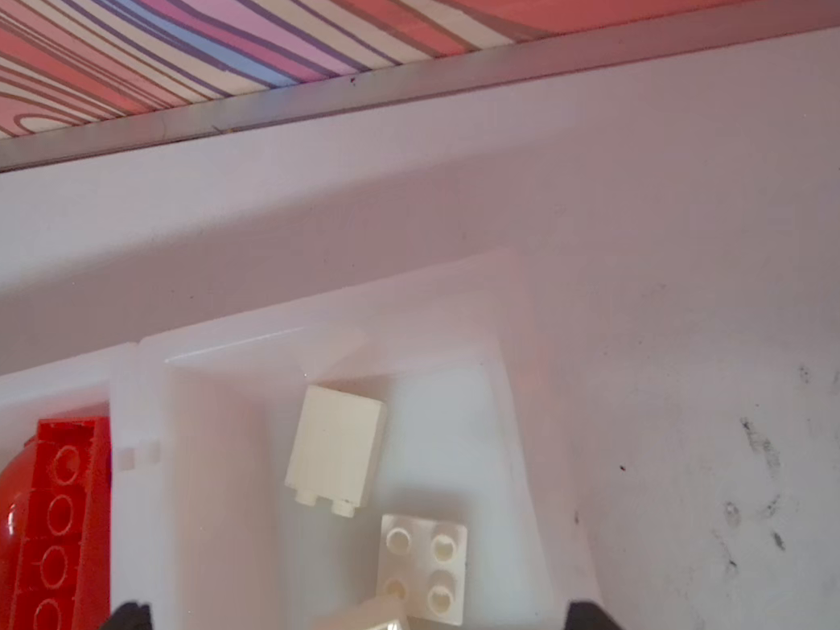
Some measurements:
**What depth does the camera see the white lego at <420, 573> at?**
About 7.9 in.

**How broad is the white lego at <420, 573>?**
Best guess: 1.3 in.

